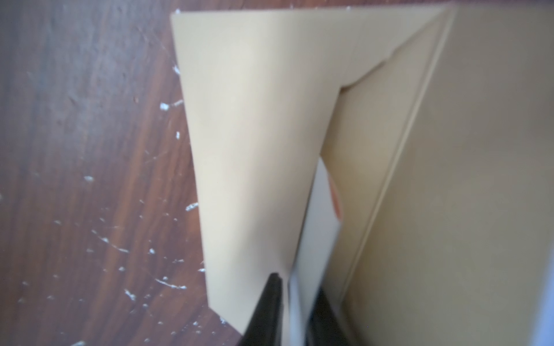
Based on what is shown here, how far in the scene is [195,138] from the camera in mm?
121

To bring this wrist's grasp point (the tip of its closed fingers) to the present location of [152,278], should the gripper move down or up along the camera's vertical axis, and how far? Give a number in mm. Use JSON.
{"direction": "down", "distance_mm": 28}

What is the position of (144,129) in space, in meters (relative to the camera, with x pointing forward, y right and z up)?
(0.109, -0.077, 0.023)

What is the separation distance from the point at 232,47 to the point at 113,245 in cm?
14.2

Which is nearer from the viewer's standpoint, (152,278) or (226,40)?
(226,40)

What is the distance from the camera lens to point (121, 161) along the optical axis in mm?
112

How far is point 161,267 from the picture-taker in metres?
0.15

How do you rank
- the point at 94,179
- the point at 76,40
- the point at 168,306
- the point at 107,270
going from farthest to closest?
the point at 168,306 → the point at 107,270 → the point at 94,179 → the point at 76,40

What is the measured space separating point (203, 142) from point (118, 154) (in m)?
0.05

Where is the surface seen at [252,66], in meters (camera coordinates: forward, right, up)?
(0.094, -0.014, 0.048)

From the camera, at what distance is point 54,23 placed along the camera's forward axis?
82mm

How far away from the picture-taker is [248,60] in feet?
0.31

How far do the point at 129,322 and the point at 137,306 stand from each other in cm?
1.8

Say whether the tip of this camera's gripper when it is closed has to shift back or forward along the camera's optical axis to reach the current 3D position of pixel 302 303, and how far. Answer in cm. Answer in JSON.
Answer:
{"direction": "back", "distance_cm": 2.2}

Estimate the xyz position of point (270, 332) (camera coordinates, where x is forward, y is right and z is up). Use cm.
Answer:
(6.3, -0.3, -4.9)

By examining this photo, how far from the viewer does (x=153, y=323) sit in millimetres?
174

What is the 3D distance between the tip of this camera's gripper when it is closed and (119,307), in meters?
0.15

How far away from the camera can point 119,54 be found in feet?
0.30

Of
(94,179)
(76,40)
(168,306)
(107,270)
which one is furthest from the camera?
(168,306)

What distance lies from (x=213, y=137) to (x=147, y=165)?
43mm

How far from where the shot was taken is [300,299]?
0.258 feet

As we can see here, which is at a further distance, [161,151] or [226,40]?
[161,151]

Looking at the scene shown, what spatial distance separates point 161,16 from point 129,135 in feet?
0.20

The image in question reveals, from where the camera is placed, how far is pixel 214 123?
0.11 meters

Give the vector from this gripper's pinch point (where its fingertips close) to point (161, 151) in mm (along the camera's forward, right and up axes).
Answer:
(22, -73, 63)

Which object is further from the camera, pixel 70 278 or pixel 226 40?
pixel 70 278

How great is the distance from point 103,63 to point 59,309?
0.523 feet
